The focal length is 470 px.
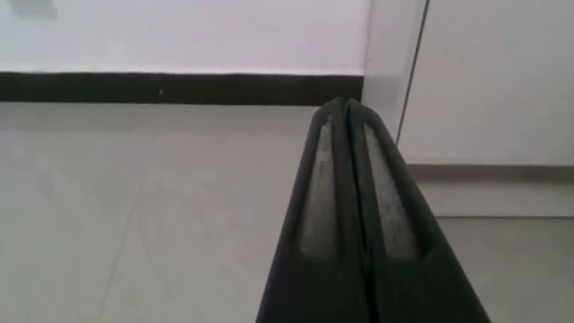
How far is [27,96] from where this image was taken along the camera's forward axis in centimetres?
71.6

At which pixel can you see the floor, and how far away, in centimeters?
(67, 245), 57.8 centimeters

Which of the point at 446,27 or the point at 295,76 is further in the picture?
the point at 295,76

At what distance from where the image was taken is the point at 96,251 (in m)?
0.57

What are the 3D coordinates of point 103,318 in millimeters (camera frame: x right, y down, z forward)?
(-201, 171, 522)

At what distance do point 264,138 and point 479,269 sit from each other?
0.34 m

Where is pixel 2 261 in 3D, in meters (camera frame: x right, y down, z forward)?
(-0.340, 0.118, 0.567)

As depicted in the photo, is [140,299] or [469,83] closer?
[469,83]

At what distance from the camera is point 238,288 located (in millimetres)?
542

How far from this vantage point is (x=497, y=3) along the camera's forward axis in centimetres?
36.3

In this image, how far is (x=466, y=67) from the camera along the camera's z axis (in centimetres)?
41.0

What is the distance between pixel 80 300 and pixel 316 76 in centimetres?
42.5

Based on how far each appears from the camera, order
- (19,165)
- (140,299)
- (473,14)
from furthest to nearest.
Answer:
(19,165), (140,299), (473,14)

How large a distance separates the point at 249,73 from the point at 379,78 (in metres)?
0.22

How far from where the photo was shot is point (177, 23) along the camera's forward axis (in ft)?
2.08

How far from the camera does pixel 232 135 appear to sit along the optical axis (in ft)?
2.25

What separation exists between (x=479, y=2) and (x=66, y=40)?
556 millimetres

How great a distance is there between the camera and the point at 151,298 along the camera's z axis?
0.54 metres
